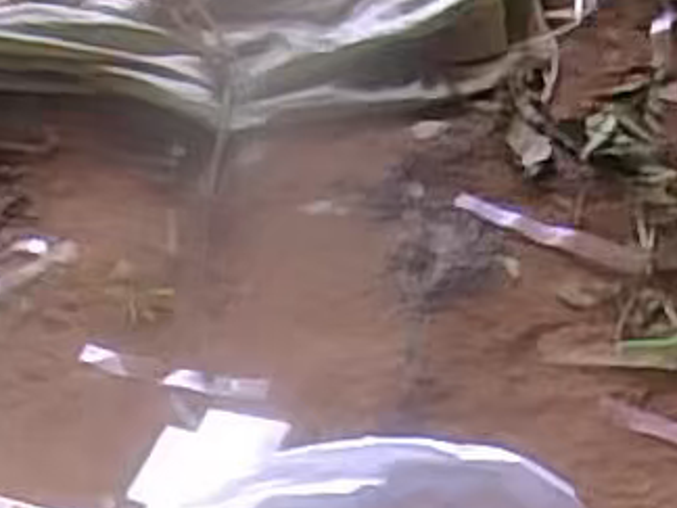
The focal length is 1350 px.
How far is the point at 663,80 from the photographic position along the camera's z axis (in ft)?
4.44

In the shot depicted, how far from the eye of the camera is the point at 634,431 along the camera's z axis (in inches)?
43.25

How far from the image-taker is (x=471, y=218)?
1.23 m

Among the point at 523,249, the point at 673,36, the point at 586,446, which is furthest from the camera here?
the point at 673,36

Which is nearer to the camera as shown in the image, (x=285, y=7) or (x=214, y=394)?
(x=214, y=394)

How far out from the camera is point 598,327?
1.16m

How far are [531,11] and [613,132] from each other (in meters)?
0.19

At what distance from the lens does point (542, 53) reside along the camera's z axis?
4.504 feet

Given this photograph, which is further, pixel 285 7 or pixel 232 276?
pixel 285 7

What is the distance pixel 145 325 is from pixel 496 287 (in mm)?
315

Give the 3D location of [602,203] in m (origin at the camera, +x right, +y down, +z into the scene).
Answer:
(0.241, -0.045, 1.254)

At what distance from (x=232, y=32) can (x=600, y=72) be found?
1.270ft

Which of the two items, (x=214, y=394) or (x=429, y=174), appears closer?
(x=214, y=394)

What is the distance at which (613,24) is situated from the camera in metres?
1.41

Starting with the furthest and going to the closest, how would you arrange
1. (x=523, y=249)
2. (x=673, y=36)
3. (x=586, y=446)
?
(x=673, y=36) → (x=523, y=249) → (x=586, y=446)

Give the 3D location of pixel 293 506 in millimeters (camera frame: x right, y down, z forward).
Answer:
(-26, 144, 766)

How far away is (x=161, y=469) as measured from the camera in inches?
42.98

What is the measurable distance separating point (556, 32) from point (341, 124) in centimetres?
25.1

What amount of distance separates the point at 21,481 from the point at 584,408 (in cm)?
46.5

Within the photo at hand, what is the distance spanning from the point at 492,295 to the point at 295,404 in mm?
196

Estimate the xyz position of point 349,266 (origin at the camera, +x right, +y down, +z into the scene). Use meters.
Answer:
(0.010, 0.011, 1.203)

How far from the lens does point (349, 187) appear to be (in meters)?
1.26

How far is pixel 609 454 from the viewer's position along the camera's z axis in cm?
108.6
